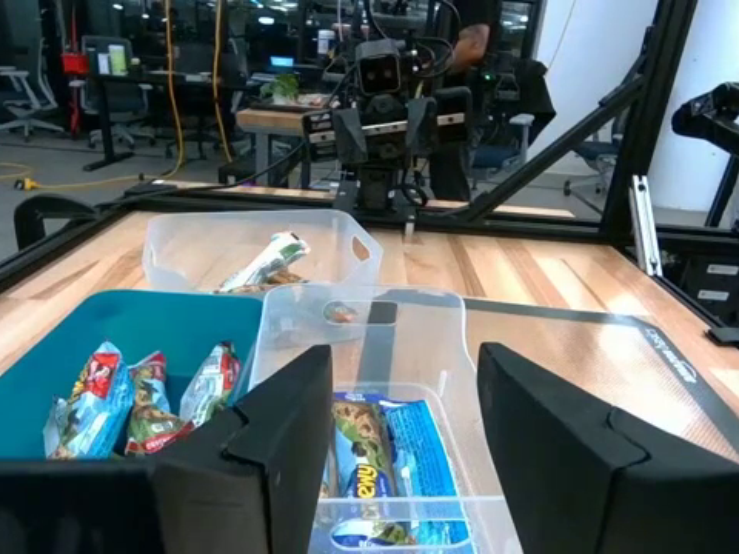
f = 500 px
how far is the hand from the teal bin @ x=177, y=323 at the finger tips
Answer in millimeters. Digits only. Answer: 293
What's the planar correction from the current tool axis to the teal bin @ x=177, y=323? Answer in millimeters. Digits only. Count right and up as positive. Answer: [-147, -98]
